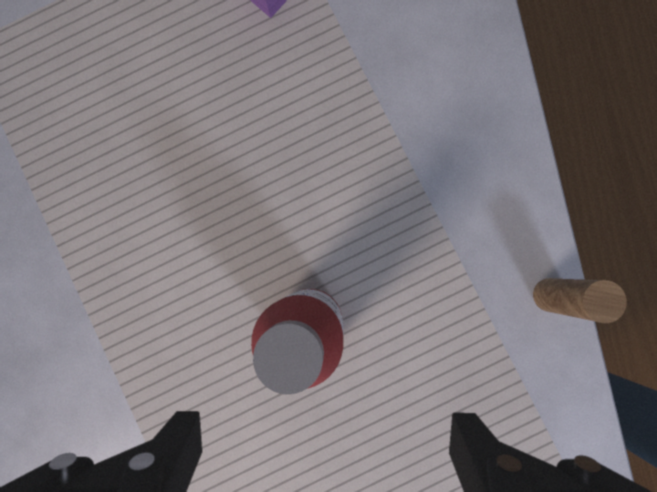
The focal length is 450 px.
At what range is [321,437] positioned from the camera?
12.80 inches

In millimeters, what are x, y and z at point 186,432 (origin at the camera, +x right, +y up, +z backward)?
(-31, -41, -99)

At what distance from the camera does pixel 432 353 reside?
0.326 m

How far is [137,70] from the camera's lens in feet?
1.127

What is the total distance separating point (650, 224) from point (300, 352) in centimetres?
118.0

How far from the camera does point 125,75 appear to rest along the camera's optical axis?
34.3 cm

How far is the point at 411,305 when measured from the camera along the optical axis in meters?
0.328

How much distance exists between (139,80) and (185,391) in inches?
9.38

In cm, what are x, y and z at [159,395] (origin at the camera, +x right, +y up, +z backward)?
(-12.5, -11.1, -33.0)

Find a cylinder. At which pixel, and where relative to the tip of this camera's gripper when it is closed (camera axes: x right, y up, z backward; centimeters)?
(581, 299), offset (14.8, 1.4, -15.3)

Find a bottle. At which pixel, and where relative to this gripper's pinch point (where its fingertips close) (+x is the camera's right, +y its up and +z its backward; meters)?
[296,343], offset (-0.013, 0.004, -0.084)

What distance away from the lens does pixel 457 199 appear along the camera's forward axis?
1.089 ft

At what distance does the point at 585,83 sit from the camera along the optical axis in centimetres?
109.2

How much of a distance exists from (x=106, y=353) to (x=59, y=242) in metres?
0.091

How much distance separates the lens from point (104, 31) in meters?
0.346

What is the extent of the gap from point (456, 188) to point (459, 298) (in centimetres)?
8.2
